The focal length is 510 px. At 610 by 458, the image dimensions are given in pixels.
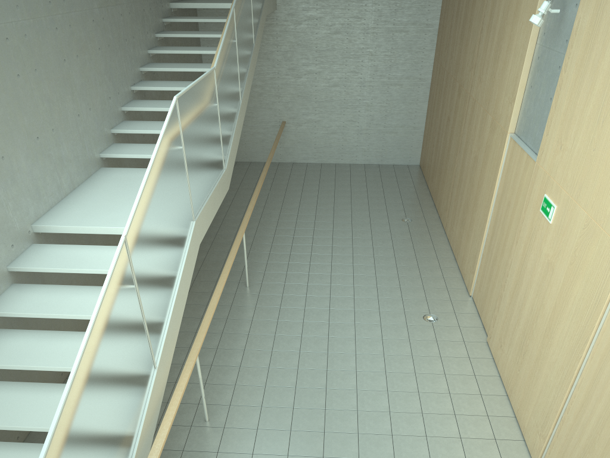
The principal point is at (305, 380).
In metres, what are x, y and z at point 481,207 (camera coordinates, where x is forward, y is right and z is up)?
(6.47, 2.25, 2.22)

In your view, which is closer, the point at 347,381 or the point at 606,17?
the point at 606,17

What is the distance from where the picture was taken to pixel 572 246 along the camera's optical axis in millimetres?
3959

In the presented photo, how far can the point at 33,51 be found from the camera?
4673 millimetres

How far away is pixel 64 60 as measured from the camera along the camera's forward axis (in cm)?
520

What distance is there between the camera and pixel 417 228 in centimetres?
865

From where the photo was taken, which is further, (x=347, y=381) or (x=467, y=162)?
(x=467, y=162)

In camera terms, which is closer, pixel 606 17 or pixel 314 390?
pixel 606 17

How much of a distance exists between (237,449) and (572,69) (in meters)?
4.23

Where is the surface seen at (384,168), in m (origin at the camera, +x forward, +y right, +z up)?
(11.21, 1.76, 4.70)

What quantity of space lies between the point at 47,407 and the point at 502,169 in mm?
5311

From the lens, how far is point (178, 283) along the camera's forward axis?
13.9ft

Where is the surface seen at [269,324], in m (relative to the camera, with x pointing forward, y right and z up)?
(6.31, -0.44, 0.70)

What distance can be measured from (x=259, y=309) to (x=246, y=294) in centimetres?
42

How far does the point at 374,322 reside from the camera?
6352mm

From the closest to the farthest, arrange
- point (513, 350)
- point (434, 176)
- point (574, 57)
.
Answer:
1. point (574, 57)
2. point (513, 350)
3. point (434, 176)

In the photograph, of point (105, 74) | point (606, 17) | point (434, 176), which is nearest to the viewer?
point (606, 17)

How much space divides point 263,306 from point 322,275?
1.18 metres

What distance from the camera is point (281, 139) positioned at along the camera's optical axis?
11.2 metres

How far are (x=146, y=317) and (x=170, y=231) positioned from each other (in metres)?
0.85

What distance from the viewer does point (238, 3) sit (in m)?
6.27

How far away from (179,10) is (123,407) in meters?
8.72

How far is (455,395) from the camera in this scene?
5.27 metres
